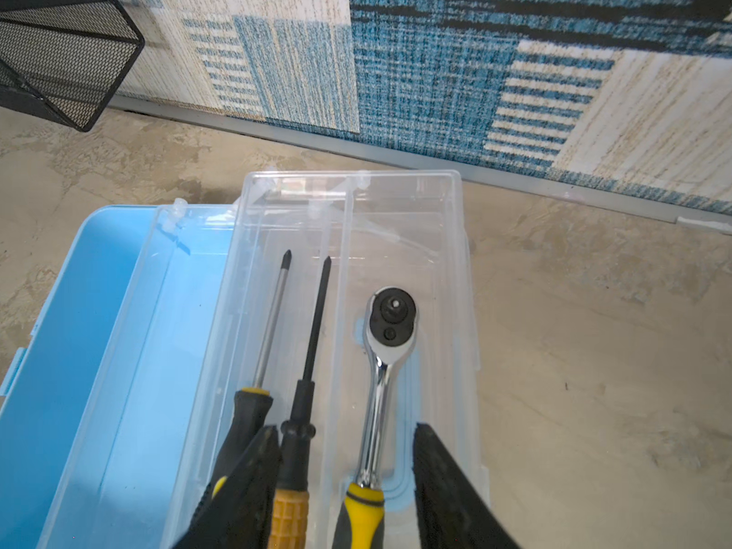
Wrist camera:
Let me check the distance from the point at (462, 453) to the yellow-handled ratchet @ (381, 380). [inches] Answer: 1.7
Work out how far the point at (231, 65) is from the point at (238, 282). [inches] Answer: 12.0
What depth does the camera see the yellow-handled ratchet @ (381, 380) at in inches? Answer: 5.8
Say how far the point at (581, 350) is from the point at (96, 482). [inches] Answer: 16.0
